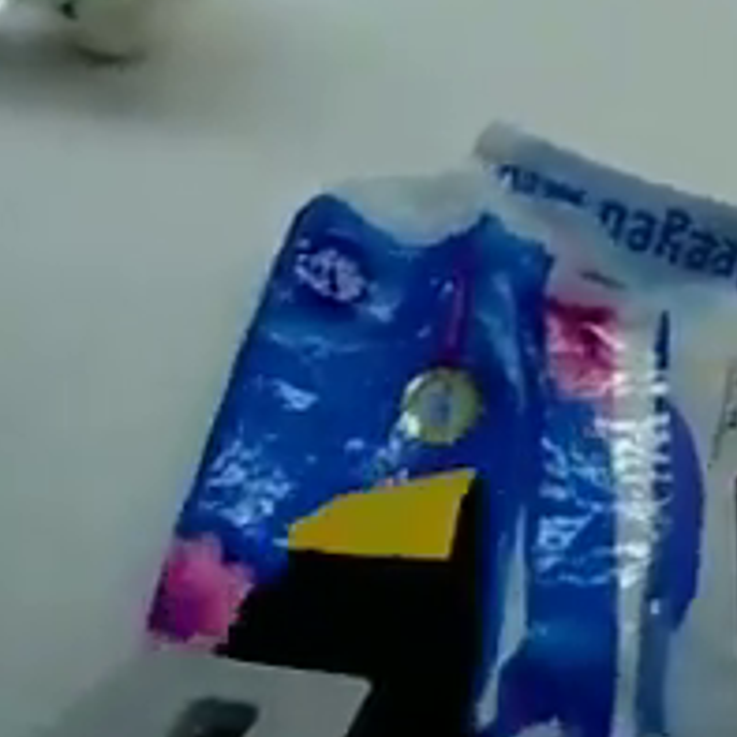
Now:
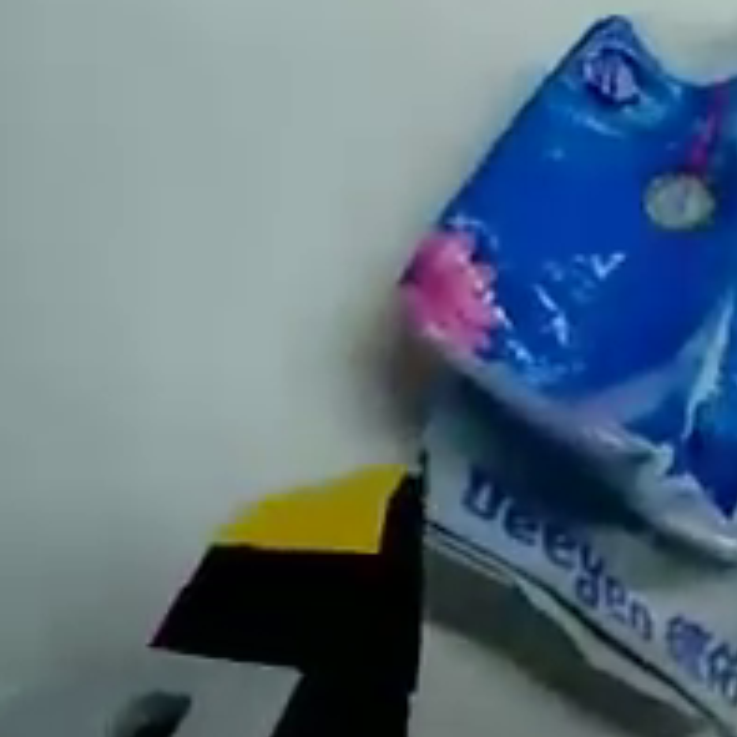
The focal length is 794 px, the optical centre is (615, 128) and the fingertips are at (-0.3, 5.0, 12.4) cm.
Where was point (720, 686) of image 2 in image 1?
out of view
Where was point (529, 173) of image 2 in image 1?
[266, 427]
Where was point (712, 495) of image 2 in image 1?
[578, 734]
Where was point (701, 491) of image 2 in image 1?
[564, 735]
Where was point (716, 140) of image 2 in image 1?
[467, 314]
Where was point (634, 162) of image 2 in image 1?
[381, 372]
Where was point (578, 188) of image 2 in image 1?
[325, 425]
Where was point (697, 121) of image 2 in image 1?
[447, 288]
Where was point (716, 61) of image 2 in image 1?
[448, 212]
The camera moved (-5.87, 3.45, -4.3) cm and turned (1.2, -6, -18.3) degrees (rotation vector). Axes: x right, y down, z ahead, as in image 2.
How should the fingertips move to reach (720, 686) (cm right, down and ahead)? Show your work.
Match in image 1: out of view, so can't triangulate
Estimated depth: about 15.4 cm
Right of the camera: about 2.5 cm
Down from the camera: about 13.3 cm
From the fingertips = (right, down, depth) - fingertips = (2.5, 13.3, 15.4) - (-0.3, 5.0, 12.4) = (2.8, 8.3, 3.0) cm
If I closed now, would that point be between the fingertips? no
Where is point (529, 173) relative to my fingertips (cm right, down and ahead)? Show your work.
Match in image 1: (266, 427)
Lens distortion: too large to triangulate
Estimated depth: about 20.6 cm
Right of the camera = (x - centre x) * depth / focal length = (529 - 615) * 20.6 / 794 = -2.2 cm
Down from the camera = (y - centre y) * depth / focal length = (173 - 128) * 20.6 / 794 = 1.2 cm
From the fingertips = (right, down, depth) - fingertips = (-2.2, 1.2, 20.6) - (-0.3, 5.0, 12.4) = (-1.9, -3.8, 8.2) cm
If I closed now, would that point be between the fingertips? no
